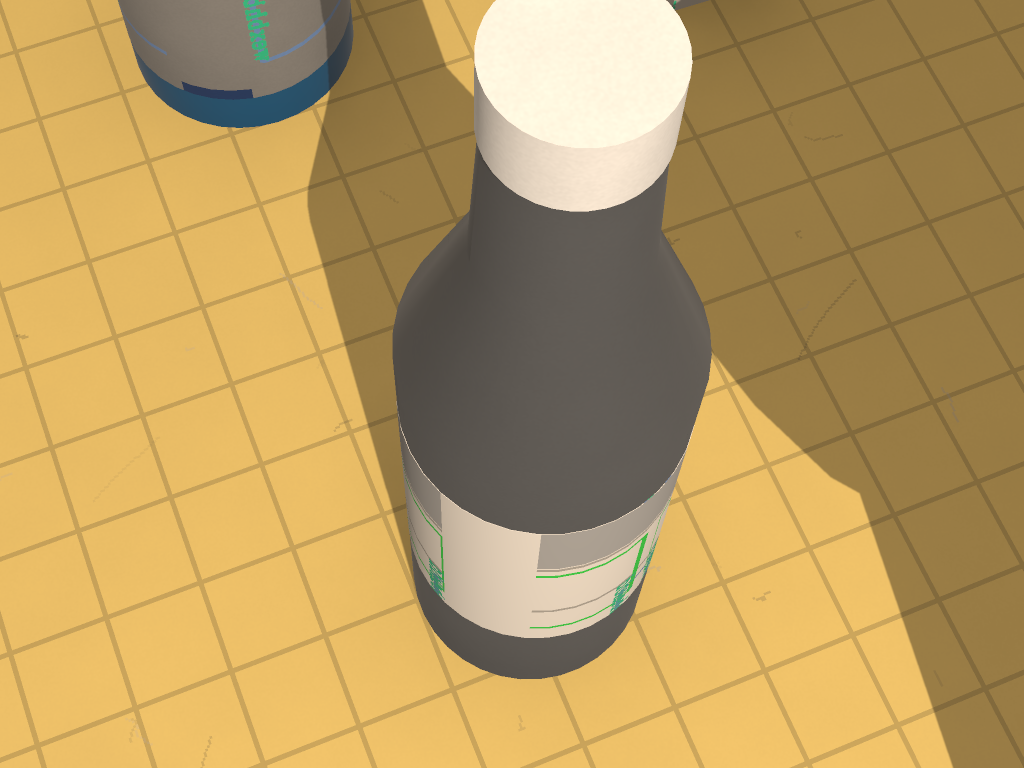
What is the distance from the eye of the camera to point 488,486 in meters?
0.309

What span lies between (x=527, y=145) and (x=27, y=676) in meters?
0.258

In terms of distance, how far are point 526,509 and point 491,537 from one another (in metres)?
0.022

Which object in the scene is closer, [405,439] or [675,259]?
[675,259]

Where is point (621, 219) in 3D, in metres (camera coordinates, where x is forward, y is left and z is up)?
(0.248, -0.016, 0.024)

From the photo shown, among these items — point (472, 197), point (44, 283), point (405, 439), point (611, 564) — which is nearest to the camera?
point (472, 197)

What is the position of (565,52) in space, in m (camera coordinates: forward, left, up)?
(0.232, -0.007, 0.046)

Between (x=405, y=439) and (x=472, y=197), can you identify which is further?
(x=405, y=439)

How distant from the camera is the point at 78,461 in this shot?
45.2 cm

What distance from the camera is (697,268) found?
1.576 ft

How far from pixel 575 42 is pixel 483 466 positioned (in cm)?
9.5

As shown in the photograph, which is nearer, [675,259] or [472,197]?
[472,197]

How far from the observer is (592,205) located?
24.0cm

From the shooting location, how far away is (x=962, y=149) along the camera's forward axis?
1.635ft

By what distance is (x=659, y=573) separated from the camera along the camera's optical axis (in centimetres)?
44.4

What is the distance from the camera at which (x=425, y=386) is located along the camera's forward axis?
0.303m

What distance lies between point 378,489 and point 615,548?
119mm

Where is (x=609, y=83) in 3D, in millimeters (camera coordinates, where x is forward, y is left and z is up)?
(230, -13, 41)

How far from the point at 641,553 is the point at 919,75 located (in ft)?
0.699

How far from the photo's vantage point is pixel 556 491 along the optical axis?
12.00 inches

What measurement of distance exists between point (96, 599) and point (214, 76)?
5.81 inches

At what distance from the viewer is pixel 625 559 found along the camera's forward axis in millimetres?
359

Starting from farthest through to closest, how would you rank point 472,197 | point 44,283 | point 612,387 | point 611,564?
point 44,283 → point 611,564 → point 612,387 → point 472,197
